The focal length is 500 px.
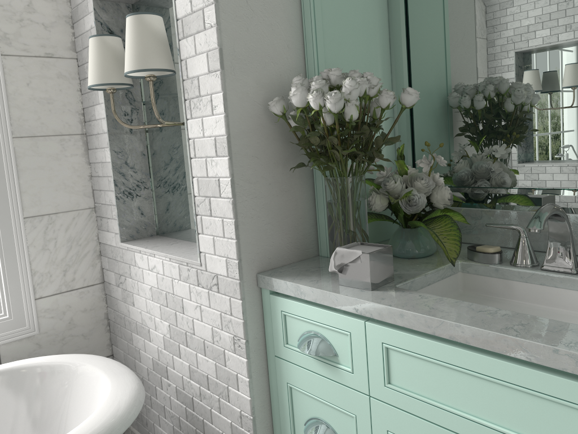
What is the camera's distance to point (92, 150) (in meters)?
2.43

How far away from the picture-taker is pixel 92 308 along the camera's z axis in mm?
2515

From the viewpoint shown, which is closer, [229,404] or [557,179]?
[557,179]

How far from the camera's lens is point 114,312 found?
8.17 feet

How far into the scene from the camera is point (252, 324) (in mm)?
1660

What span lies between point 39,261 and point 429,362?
1892mm

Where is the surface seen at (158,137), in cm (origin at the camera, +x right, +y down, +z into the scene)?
(-60, -27, 229)

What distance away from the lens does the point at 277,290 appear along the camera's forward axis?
1587 mm

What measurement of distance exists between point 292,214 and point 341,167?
1.01ft

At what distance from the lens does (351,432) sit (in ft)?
4.71

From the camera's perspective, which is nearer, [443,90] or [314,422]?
[314,422]

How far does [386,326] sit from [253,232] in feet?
1.84

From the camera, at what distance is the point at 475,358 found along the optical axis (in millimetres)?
1098

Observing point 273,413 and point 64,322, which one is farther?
point 64,322

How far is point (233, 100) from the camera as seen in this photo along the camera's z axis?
5.19 ft

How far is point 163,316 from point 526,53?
1673mm

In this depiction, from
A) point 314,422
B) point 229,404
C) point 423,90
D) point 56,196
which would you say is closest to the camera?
point 314,422

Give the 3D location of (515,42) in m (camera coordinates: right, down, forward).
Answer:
(0.75, -0.50, 1.64)

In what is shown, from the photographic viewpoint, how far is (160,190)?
2.35m

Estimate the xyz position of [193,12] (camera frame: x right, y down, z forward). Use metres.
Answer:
(-0.31, -0.59, 1.62)

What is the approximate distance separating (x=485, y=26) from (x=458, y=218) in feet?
2.18

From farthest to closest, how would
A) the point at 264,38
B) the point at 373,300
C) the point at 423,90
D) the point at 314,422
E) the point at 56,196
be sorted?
the point at 56,196
the point at 423,90
the point at 264,38
the point at 314,422
the point at 373,300

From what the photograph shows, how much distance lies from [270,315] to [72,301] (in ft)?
4.20
